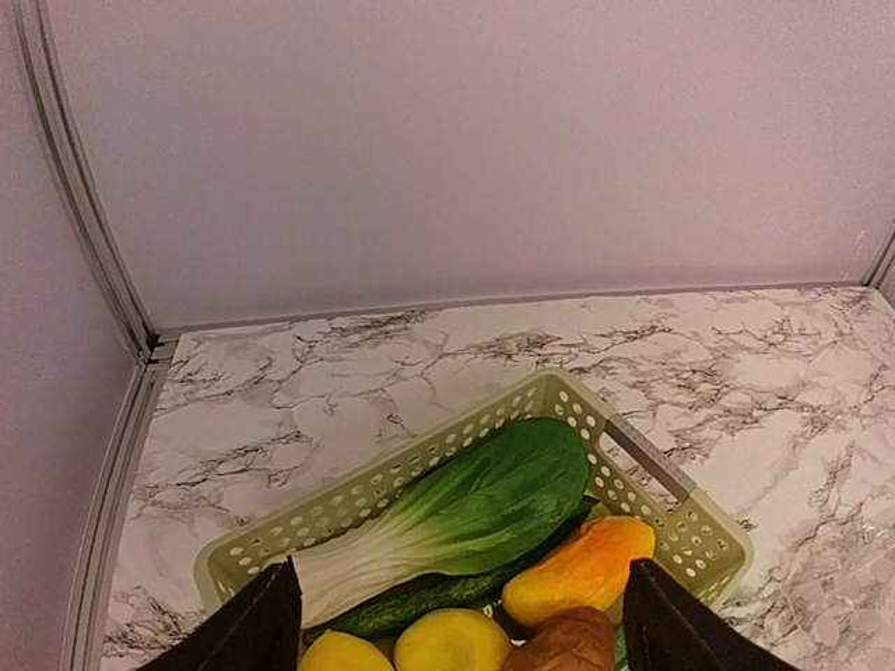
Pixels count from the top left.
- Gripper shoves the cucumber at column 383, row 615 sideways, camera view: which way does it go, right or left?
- Left
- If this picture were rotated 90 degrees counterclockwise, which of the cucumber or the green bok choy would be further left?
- The green bok choy
